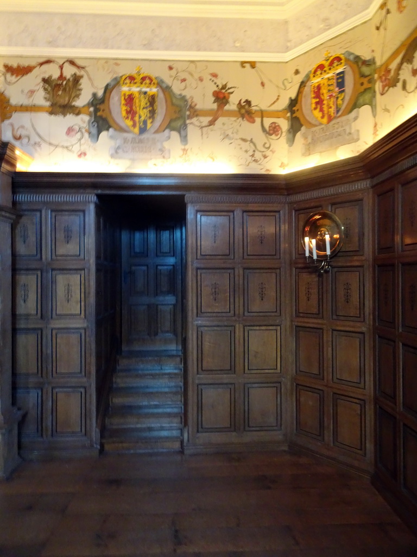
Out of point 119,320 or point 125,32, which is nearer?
point 125,32

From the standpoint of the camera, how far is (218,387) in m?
3.35

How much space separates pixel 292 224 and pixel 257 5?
2086 millimetres

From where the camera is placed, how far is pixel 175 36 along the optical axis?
330 cm

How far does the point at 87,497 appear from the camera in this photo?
105 inches

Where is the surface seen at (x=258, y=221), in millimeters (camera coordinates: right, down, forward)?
(487, -556, 3365)

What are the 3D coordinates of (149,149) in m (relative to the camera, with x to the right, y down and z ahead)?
(-0.57, -1.24, 3.32)

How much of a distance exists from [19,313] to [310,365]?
9.05ft

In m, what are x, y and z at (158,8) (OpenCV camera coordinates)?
(-0.47, -2.52, 3.25)

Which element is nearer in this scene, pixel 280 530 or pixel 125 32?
pixel 280 530

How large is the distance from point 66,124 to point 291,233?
7.77 feet

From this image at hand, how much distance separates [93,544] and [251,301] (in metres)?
2.20

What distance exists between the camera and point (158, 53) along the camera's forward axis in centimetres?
329

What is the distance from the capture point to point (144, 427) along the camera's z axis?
11.3 feet

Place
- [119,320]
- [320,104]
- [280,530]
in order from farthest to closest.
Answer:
1. [119,320]
2. [320,104]
3. [280,530]

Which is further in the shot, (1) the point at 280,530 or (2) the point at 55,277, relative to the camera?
(2) the point at 55,277

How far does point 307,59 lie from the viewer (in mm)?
3250

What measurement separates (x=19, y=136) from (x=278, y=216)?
257 cm

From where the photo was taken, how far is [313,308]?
3205 millimetres

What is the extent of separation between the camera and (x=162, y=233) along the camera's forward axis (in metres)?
4.45

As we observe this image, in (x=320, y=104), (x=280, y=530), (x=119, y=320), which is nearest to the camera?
(x=280, y=530)

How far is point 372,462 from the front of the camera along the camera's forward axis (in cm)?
286

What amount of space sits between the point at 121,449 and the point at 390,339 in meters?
2.58
